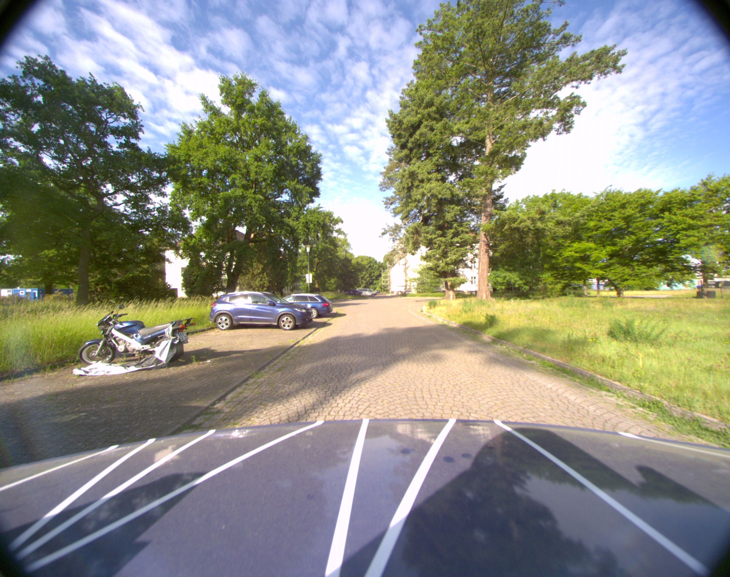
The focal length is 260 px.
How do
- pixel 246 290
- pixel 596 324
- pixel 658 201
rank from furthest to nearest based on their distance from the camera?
pixel 246 290, pixel 658 201, pixel 596 324

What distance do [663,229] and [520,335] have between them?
26.3 meters

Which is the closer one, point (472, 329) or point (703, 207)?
point (472, 329)

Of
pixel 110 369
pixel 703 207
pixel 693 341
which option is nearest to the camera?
pixel 110 369

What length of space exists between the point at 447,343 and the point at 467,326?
9.46 ft

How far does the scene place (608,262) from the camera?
86.8ft

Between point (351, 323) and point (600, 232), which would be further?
point (600, 232)

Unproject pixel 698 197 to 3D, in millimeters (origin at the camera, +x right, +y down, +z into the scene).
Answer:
(27106, -7607, 20910)

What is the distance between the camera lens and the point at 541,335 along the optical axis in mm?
7442

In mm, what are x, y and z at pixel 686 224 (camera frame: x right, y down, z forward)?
(24970, -5228, 19979)

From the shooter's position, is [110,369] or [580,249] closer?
[110,369]

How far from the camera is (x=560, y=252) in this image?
87.9ft

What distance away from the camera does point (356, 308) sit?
22733mm

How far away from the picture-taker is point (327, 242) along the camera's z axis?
6517cm

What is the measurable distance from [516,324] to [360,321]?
7429mm

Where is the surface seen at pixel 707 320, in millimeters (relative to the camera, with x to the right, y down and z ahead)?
(13147, 1108, 9897)

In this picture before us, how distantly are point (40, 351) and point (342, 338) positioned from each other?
7223 millimetres

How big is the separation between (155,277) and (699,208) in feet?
163

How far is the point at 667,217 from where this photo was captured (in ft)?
67.7

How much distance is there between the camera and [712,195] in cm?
2015

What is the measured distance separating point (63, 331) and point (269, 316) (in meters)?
5.43

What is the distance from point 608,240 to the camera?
26.2 m

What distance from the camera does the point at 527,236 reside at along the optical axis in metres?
18.3
